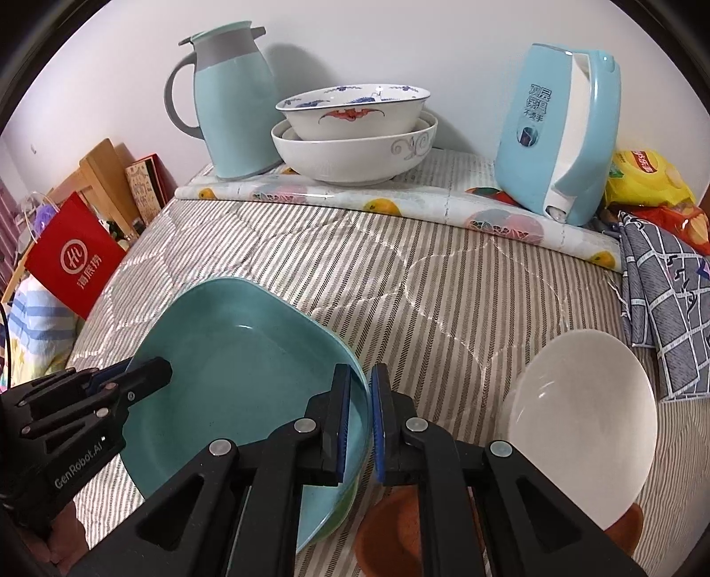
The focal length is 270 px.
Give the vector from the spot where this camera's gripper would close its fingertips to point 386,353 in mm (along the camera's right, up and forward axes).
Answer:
(18, 0, 63)

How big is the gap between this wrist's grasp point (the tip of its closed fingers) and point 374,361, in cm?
6.2

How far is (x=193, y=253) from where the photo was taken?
274mm

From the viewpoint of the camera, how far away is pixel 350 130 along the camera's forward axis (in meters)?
0.223

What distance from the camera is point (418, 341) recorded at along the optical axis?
0.640ft

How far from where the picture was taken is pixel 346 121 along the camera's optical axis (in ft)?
0.704

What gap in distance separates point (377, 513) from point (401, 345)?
11.7 cm

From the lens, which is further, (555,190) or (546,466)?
(555,190)

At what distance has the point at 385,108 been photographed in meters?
0.206

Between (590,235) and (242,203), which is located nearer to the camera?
(590,235)

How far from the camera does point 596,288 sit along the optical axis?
0.203 m

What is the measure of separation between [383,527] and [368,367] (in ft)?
0.359

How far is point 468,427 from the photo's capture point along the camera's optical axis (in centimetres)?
15.8

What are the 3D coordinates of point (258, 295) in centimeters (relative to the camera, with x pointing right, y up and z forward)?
(-5.7, 0.4, 14.6)

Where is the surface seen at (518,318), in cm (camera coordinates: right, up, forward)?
(12.9, -1.3, 19.7)

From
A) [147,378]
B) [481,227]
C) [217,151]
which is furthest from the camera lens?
[217,151]

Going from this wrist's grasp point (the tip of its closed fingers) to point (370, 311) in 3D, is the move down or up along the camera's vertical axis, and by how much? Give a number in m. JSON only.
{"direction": "up", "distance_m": 0.030}

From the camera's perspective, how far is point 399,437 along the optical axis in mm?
74

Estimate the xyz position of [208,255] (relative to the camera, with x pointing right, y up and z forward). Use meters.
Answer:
(-0.170, 0.053, 0.268)

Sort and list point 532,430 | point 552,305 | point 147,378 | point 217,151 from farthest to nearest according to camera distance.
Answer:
point 217,151
point 552,305
point 532,430
point 147,378

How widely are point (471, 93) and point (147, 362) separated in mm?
460

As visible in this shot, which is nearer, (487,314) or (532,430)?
(532,430)

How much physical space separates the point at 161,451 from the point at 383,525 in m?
0.139

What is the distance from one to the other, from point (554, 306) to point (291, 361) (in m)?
0.219

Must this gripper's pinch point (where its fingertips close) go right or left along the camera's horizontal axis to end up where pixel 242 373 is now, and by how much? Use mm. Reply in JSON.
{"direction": "left", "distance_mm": 70}

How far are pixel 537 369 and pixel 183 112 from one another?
2.293ft

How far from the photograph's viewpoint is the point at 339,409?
85 mm
